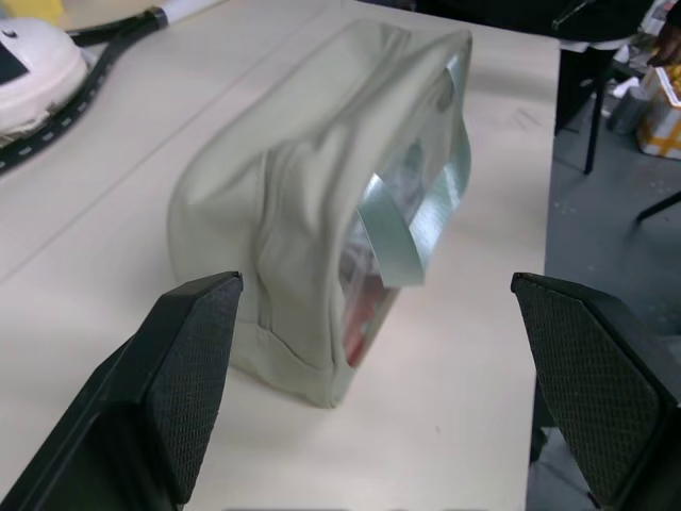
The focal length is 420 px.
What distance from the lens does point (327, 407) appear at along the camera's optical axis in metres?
0.25

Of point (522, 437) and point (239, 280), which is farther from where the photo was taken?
point (522, 437)

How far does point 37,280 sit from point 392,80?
290mm

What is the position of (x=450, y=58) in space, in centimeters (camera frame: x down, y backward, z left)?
(-11.9, -24.0, -6.4)

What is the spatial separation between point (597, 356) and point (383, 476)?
0.19 m

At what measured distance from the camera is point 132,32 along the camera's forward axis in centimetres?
56.0

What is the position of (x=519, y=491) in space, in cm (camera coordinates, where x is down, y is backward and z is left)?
(12.5, -22.5, -9.7)

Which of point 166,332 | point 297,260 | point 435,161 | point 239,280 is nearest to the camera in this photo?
point 166,332

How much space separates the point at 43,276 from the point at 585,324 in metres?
0.36

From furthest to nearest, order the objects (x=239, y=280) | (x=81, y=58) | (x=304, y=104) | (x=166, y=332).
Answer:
(x=81, y=58) → (x=304, y=104) → (x=239, y=280) → (x=166, y=332)

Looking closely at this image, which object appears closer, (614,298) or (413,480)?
(614,298)

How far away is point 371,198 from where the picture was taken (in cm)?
18.9

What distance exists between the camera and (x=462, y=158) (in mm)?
290

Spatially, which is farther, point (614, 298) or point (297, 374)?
point (297, 374)

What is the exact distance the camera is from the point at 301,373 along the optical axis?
0.727 ft

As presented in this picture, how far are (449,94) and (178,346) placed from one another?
23.5 cm

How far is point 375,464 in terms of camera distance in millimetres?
231

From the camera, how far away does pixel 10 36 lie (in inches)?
15.84

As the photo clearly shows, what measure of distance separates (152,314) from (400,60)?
0.23 meters

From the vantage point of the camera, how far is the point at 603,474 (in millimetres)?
69

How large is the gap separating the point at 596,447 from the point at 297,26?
708 mm

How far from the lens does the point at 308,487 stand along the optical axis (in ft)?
0.73

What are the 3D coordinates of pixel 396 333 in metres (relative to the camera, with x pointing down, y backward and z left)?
(0.050, -0.286, -0.038)
